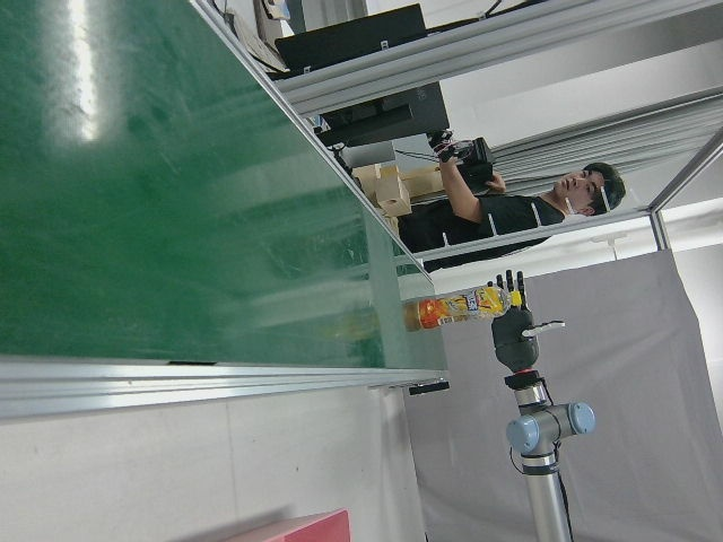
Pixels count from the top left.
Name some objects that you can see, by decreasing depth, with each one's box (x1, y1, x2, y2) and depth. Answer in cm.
grey curtain: [406, 251, 723, 542]; 158.8 cm
plastic drink bottle: [404, 286, 511, 331]; 121.0 cm

